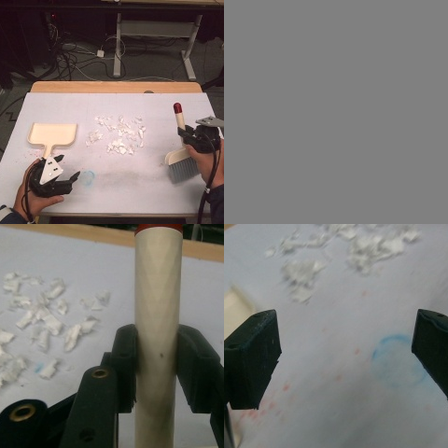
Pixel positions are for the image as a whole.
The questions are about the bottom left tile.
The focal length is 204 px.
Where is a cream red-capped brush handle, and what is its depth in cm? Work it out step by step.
Position in the image: (157, 317)
Edges: (138, 337), (177, 337)
Span in pixels = 177 − 138 = 39 px
Physical span ≈ 1.8 cm
Distance = focal length × physical span ÷ span in pixels = 204 × 1.8 ÷ 39 = 9.4 cm
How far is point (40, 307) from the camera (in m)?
0.281
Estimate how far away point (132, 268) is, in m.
0.333
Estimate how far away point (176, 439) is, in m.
0.174
